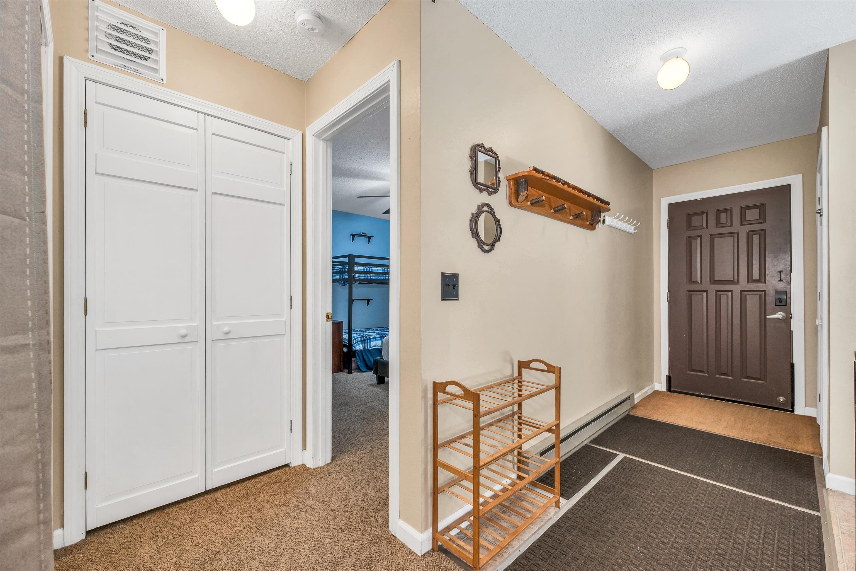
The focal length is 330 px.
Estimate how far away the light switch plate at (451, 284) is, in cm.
149.3
